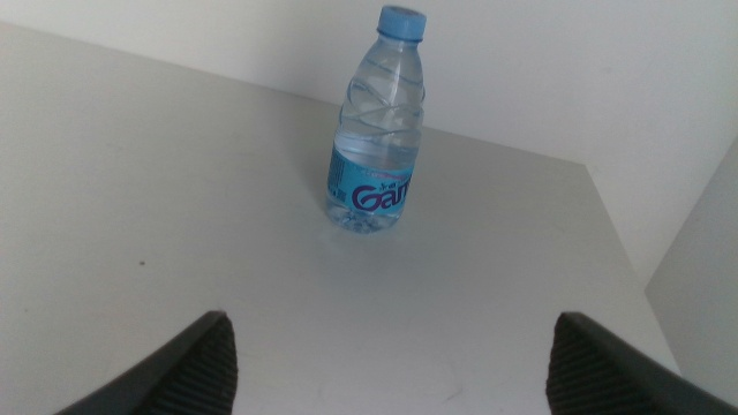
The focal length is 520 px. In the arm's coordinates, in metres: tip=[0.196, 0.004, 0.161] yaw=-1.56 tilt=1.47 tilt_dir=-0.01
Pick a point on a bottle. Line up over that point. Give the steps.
Bottle: at (381, 127)
Going straight down, the gripper lands: below the image
Offset right in the image ~ 0.008 m
Offset up in the image ~ 0.269 m
Image right, in the arm's axes = (cos(yaw), sin(yaw)) = (cos(-1.56), sin(-1.56)) = (0.011, -1.000)
Image up, in the arm's axes = (-sin(yaw), cos(yaw)) = (1.000, 0.011)
Move = offset right * image right + offset up * image up = 0.008 * (0.011, -1.000) + 0.269 * (1.000, 0.011) = (0.269, -0.005) m
Goal = tip + move = (0.196, 0.004) + (0.269, -0.005) = (0.465, -0.001) m
Distance to move = sqrt(0.269**2 + (-0.005)**2) = 0.269 m
Lined up already (within 0.02 m)? 0.269 >= 0.02, so no
